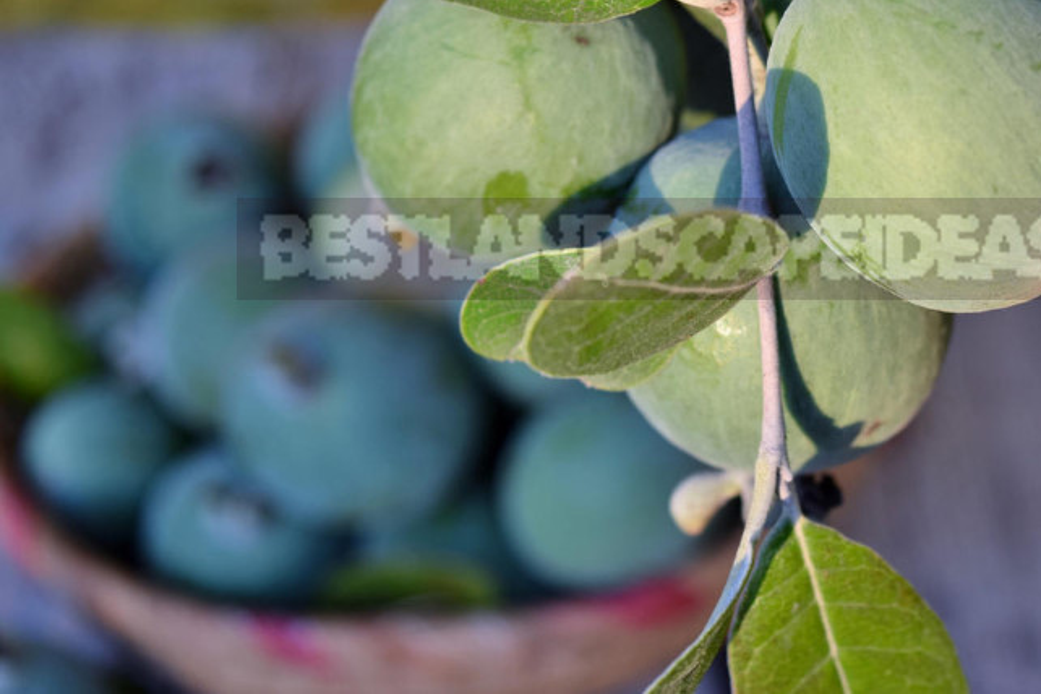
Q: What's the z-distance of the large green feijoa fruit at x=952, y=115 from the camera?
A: 21.5 centimeters
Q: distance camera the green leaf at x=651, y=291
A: 21.6 centimeters
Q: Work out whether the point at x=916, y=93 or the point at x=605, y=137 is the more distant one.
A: The point at x=605, y=137
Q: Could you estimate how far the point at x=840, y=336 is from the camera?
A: 24.9 centimeters
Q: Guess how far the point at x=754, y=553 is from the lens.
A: 24.1 centimeters
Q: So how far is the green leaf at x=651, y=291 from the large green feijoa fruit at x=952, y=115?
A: 4.3 centimeters
